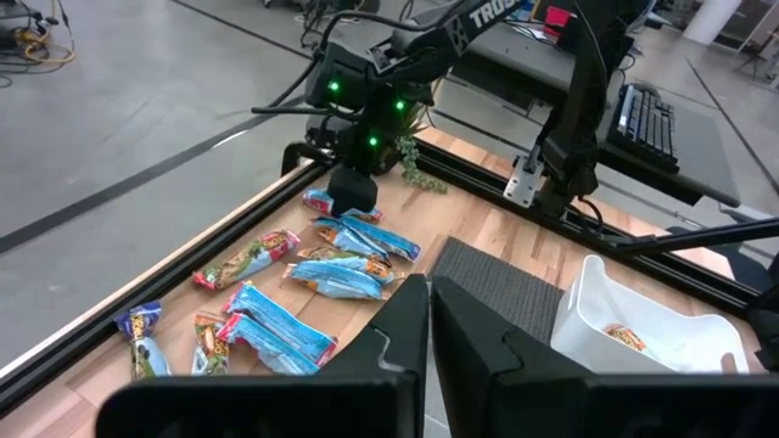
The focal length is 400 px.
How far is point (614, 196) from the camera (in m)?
2.407
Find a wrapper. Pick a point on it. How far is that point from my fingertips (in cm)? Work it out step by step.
Where the fingertips would meet: at (429, 291), depth ~ 11.0 cm
Wrapper: at (269, 248), depth ~ 48.5 cm
Forward = object depth - fingertip depth = 48.5 - 11.0 = 37.5 cm
Right of the fingertips ~ -16.2 cm
Down from the fingertips ~ 1.3 cm
Distance = sqrt(forward**2 + right**2 + down**2) = sqrt(37.5**2 + (-16.2)**2 + 1.3**2) = 40.9 cm
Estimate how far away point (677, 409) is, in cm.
3.5
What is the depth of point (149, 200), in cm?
166.6
